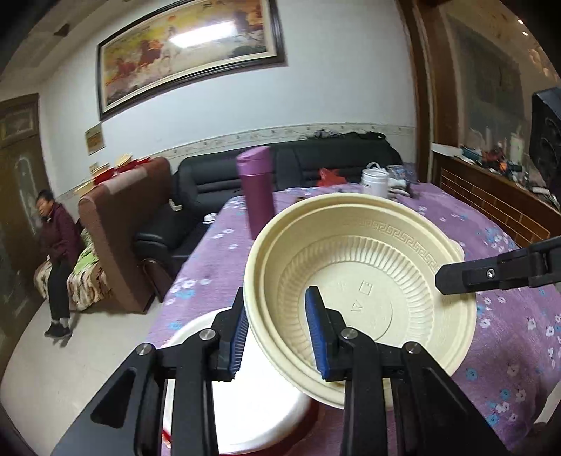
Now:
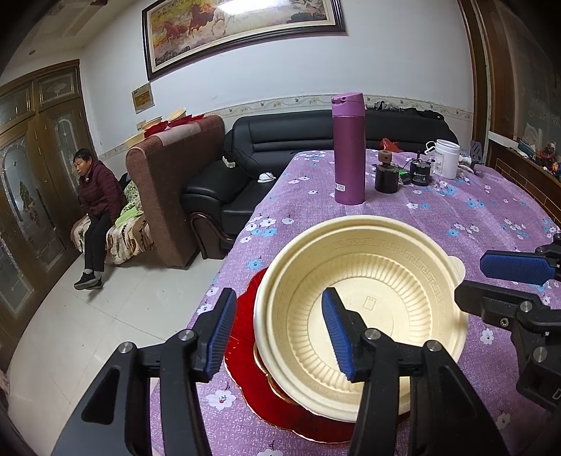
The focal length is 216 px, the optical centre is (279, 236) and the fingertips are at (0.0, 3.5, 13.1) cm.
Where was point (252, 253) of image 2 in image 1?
[173, 315]
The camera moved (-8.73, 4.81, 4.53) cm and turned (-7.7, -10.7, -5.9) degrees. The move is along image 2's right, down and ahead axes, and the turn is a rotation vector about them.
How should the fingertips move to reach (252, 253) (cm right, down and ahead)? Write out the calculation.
In image 1: (173, 315)
Lens distortion: too large to triangulate
Estimated depth ≈ 32.0 cm
Right of the camera = (x − centre x) × depth / focal length = (252 − 279) × 32.0 / 216 = -4.0 cm
Down from the camera = (y − centre y) × depth / focal length = (253 − 236) × 32.0 / 216 = 2.5 cm
From the fingertips = (right, down, depth) − fingertips = (-4.0, 2.5, 32.0) − (0.0, 3.5, 13.1) = (-4.0, -1.0, 18.9) cm
Between the fingers? no
